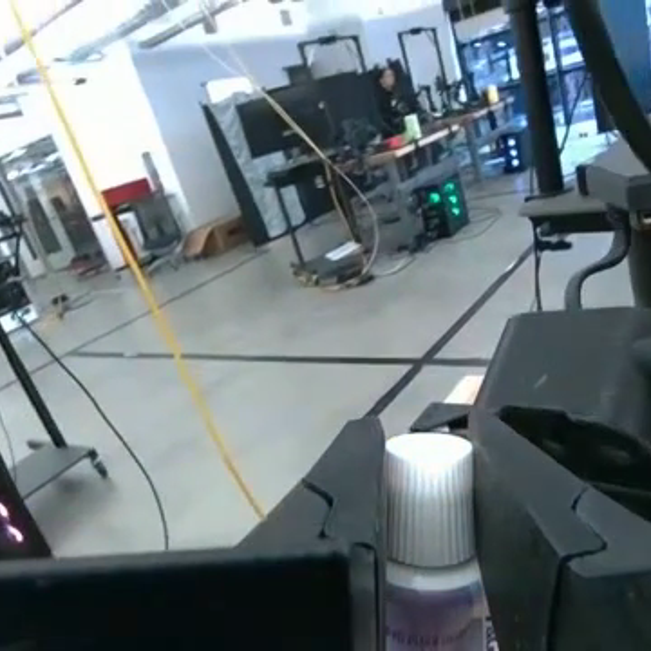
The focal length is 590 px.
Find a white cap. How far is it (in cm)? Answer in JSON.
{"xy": [427, 458], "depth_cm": 9.3}
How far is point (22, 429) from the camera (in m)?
3.31
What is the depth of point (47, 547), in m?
2.27
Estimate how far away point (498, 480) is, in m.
0.08
